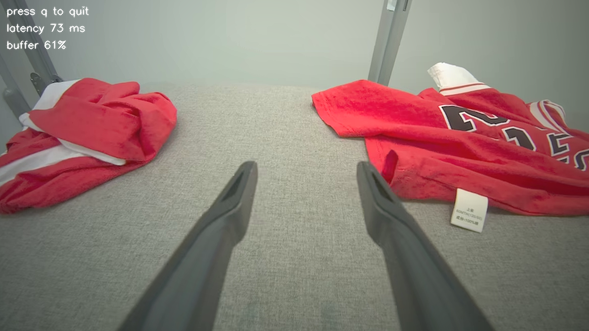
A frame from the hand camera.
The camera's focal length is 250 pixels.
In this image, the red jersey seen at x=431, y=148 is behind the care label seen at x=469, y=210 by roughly 7.0 centimetres.
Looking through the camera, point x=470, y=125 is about 28.9 centimetres away.
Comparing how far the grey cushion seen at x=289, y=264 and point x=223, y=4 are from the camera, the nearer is the grey cushion seen at x=289, y=264.
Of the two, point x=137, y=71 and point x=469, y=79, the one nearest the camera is point x=469, y=79.
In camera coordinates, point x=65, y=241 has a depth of 18.5 centimetres.
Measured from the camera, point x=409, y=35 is 65.4 centimetres away.
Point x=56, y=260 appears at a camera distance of 17.4 centimetres.
